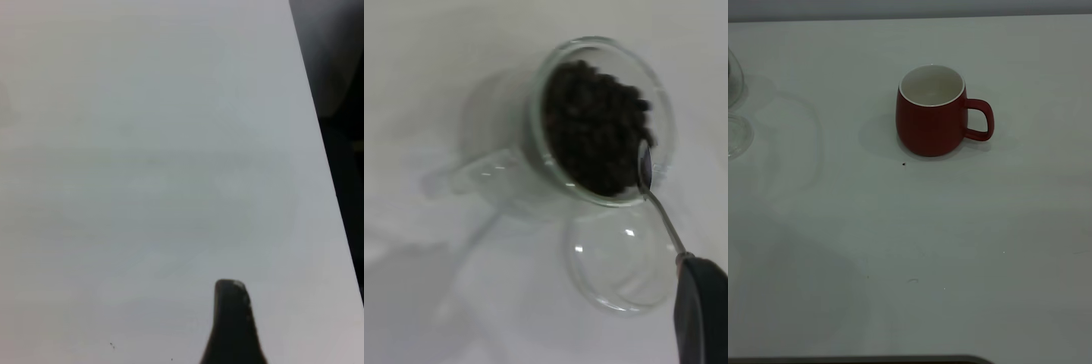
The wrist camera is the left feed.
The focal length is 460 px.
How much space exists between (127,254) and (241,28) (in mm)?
359

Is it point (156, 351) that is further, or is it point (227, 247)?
point (227, 247)

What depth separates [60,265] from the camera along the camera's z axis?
459mm

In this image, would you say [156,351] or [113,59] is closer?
[156,351]

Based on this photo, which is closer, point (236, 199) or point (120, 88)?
point (236, 199)

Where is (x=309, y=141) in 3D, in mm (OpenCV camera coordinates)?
(150, -48, 558)

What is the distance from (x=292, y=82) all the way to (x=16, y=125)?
347 millimetres

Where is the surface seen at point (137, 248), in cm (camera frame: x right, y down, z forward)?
(-4.6, 7.0, 47.5)

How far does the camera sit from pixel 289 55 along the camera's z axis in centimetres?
62.3

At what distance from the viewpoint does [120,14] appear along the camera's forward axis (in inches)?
25.08

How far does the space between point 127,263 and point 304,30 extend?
0.575 meters

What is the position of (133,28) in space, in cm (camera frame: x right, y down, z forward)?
(-6.5, -20.8, 62.7)

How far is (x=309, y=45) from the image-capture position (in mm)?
860

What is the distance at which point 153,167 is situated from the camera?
52.3cm

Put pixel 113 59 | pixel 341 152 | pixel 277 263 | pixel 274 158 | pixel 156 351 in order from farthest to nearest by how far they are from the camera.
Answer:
pixel 341 152, pixel 113 59, pixel 274 158, pixel 277 263, pixel 156 351

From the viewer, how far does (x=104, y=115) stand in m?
0.553

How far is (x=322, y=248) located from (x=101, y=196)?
0.791ft

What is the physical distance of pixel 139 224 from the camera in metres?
0.488

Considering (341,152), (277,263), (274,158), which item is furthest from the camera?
(341,152)

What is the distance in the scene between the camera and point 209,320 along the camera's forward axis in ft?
1.465

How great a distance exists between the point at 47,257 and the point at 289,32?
1.437 feet

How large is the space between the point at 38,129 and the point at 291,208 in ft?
0.994

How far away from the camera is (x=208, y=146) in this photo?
0.544m
